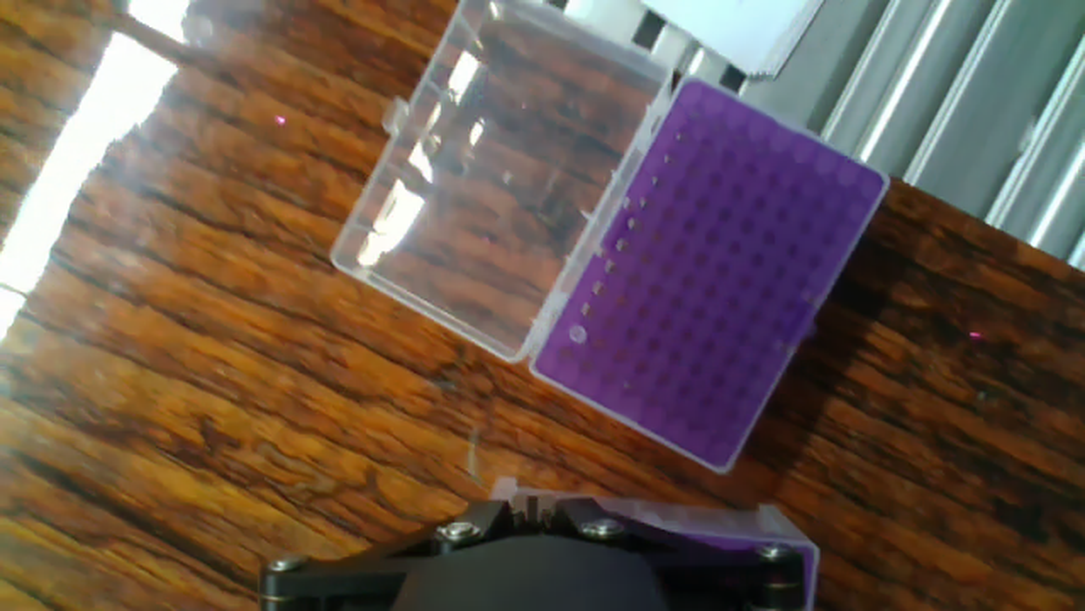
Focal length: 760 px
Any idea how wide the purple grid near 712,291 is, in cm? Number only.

7.8

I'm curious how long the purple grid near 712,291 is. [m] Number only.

0.117

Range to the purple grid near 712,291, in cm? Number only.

27.5

